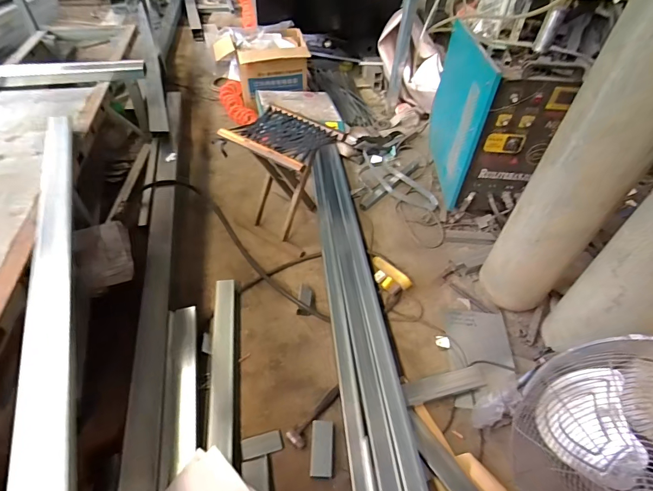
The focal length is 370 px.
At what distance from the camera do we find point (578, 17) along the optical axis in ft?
4.092

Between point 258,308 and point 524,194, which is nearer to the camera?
point 524,194

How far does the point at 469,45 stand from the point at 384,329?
1130mm

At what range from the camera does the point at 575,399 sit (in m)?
0.774

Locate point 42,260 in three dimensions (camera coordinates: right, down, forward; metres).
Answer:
(-0.457, 0.024, 0.598)

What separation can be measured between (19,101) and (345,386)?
1322 millimetres

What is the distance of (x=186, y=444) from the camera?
0.909 metres

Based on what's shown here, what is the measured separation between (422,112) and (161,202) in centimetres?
151.0

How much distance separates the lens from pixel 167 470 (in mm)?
861

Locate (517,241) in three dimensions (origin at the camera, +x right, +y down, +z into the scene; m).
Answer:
(0.552, -0.010, 1.075)

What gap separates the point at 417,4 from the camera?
6.280 ft

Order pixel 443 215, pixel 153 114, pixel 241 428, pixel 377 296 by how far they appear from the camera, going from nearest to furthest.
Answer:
pixel 241 428 → pixel 377 296 → pixel 443 215 → pixel 153 114

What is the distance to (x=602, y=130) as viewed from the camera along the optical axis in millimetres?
830

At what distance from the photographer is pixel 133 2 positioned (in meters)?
2.122

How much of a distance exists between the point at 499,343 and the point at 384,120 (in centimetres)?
145.3

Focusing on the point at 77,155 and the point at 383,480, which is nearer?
the point at 383,480

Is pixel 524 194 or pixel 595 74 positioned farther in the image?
pixel 524 194

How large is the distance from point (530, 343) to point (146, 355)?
1.149 metres

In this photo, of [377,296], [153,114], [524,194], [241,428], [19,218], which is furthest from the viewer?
[153,114]

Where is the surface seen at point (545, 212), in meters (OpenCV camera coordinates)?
(0.561, -0.084, 0.954)

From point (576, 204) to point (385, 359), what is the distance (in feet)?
2.074

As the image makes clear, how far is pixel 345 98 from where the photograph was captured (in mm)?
2249

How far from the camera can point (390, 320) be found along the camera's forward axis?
4.050 feet
